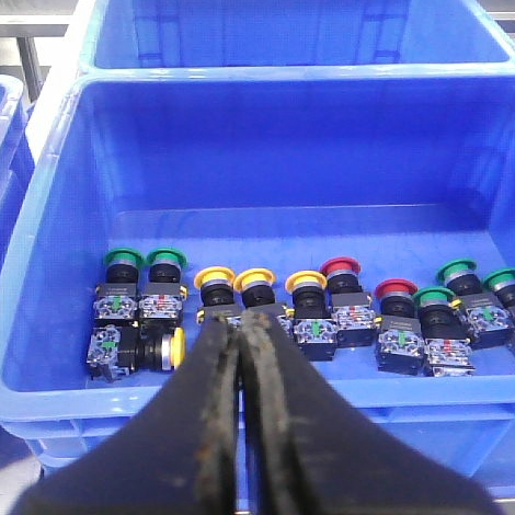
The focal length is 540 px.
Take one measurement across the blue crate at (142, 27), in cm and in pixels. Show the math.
True span ~ 42.6 cm
Opposite edges: (88, 29), (496, 24)
Apparent span = sqrt((496 - 88)**2 + (29 - 24)**2) = 408 px
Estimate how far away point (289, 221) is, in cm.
58.0
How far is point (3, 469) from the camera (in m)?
0.378
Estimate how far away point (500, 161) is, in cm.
54.1
